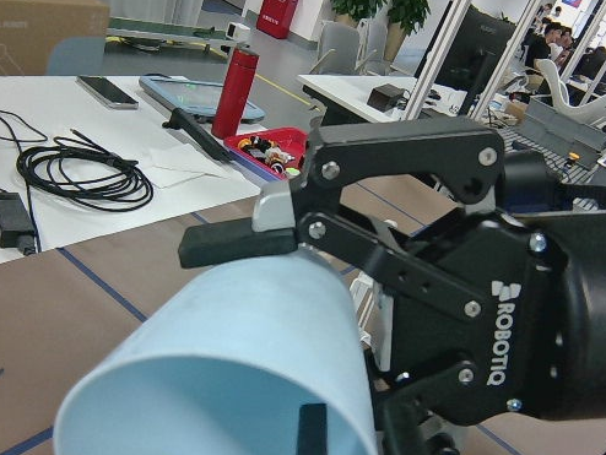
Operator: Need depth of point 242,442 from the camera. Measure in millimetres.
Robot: 193 mm
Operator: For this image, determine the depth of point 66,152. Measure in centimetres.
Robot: 108.8 cm
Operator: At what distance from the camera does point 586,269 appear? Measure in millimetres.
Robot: 173 mm
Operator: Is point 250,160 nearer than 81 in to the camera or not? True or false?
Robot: true
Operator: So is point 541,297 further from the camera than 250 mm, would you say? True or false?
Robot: false
